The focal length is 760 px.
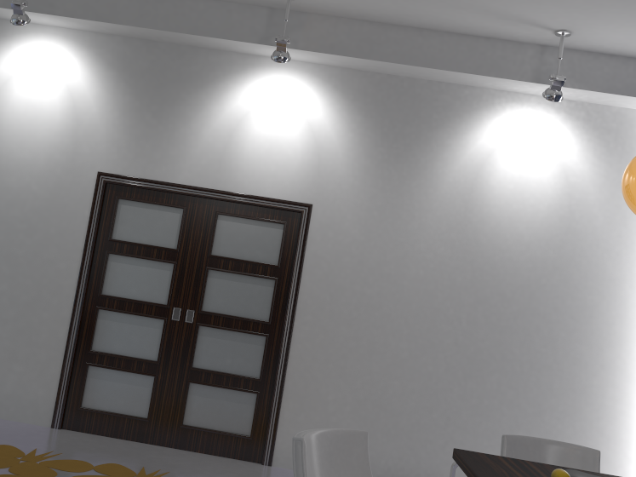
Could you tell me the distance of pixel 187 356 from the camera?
19.5ft

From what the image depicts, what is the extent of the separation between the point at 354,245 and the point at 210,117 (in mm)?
1555

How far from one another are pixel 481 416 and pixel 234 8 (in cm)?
370

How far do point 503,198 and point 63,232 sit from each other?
3.53m

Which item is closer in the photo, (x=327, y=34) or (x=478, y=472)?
(x=478, y=472)

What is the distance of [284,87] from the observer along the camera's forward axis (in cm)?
609

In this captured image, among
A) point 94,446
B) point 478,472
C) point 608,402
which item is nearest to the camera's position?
point 478,472

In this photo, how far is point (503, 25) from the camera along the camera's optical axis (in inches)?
217

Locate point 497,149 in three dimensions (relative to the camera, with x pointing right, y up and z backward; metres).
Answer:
(1.43, 0.71, -6.05)

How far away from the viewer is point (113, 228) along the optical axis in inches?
238

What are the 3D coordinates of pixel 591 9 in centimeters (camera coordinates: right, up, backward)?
(181, 151, -503)

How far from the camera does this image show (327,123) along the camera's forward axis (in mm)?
6067

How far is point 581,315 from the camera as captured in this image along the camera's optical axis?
595 cm

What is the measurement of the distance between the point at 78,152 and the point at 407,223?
2717 millimetres

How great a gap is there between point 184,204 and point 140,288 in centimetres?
76

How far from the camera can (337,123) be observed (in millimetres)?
6065

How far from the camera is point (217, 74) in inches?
240

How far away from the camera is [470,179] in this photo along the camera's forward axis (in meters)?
6.03

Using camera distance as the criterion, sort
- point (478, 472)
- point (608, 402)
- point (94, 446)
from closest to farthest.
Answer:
point (478, 472) → point (94, 446) → point (608, 402)

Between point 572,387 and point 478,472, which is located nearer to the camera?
point 478,472

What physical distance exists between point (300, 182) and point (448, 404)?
2.07m

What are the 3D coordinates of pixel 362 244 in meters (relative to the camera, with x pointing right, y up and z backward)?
(0.35, -0.04, -6.00)

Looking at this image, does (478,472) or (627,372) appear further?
(627,372)
